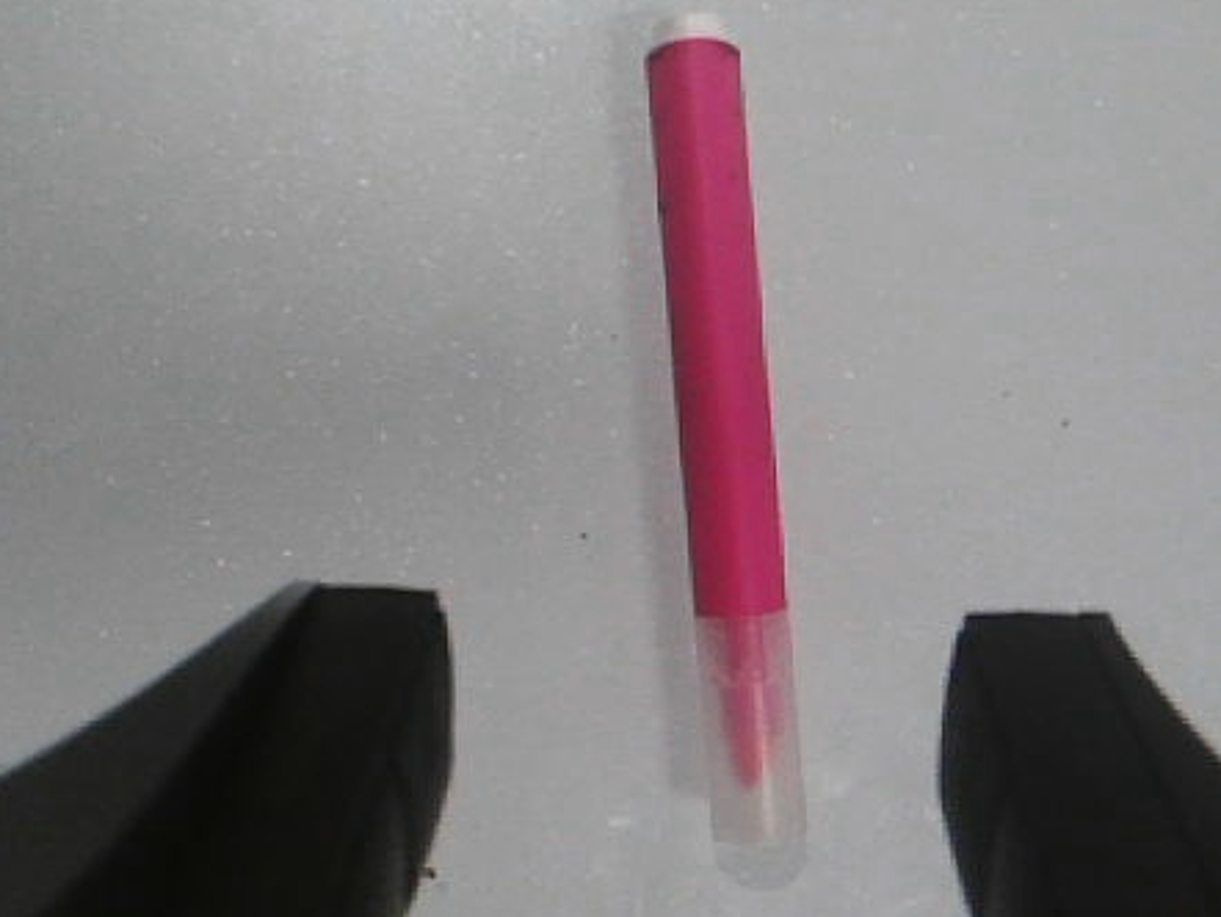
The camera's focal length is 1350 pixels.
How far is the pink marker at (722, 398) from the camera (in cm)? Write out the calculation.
Actual size ≈ 13.5 cm
Endpoints: (689, 18), (761, 844)
Apparent size = sqrt((761 - 689)^2 + (844 - 18)^2) = 829 px
Distance = focal length * actual size / apparent size = 1350 * 13.5 / 829 = 22.0 cm
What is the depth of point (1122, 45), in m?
0.24
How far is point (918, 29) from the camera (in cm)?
23.7
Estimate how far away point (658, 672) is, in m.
0.22
